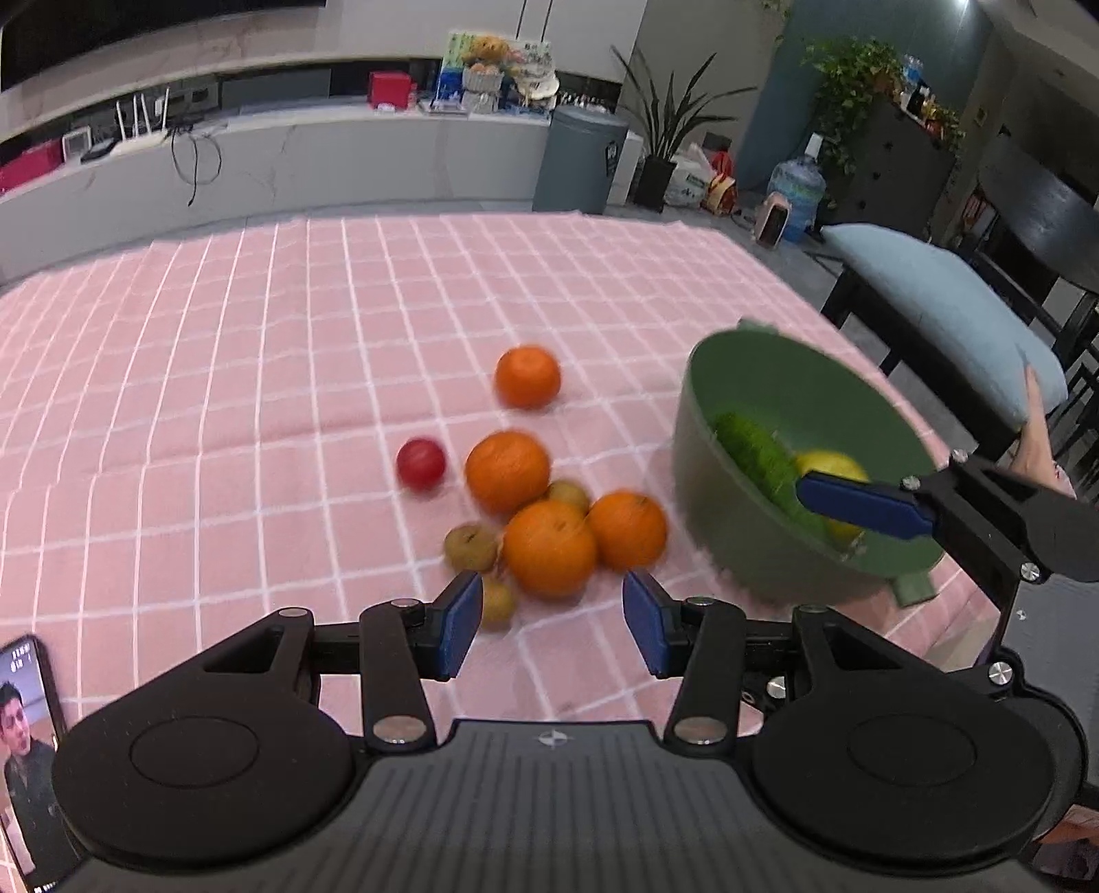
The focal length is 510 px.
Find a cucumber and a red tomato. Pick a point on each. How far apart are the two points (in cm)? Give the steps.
Cucumber: at (756, 454), depth: about 28.1 cm
Red tomato: at (421, 464), depth: about 26.6 cm
Gap across the image: about 18.8 cm
Depth gap = 28.1 - 26.6 = 1.5 cm
Total distance = sqrt(gap across the image^2 + depth gap^2) = sqrt(18.8^2 + 1.5^2) = 18.9 cm
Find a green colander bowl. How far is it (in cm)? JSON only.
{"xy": [756, 385], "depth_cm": 34.3}
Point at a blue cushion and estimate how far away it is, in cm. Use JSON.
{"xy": [948, 310], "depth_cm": 52.3}
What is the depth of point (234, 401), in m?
0.289
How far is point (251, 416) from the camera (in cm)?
28.3
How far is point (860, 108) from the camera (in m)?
1.719
